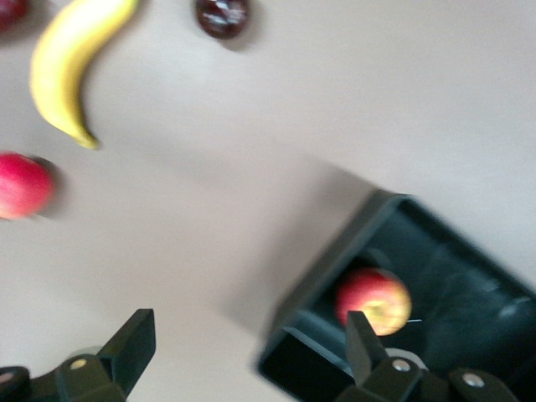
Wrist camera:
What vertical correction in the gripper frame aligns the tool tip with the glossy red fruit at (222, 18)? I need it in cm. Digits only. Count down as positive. -23.2
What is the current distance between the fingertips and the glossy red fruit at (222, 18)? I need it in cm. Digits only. 29.4
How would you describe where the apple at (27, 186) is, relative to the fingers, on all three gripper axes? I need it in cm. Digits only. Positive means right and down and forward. -27.8, -6.5, 22.1
